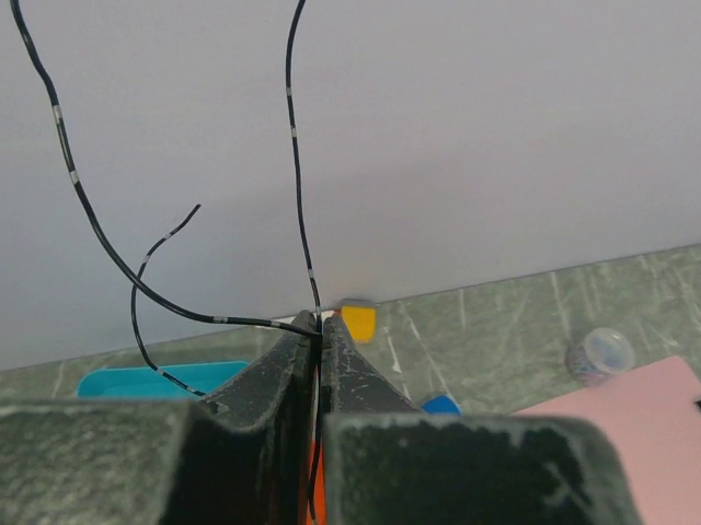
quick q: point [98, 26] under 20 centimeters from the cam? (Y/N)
N.
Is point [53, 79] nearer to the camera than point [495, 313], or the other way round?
Looks like point [53, 79].
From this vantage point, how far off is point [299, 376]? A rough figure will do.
The depth is 9 centimeters.
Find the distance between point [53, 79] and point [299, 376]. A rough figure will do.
The distance is about 28 centimeters.
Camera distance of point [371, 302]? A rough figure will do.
Close to 63 centimeters.
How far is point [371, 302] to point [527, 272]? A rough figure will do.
The distance is about 24 centimeters.
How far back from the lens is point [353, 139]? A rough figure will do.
About 38 centimeters from the camera.
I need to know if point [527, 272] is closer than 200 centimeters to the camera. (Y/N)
Y.
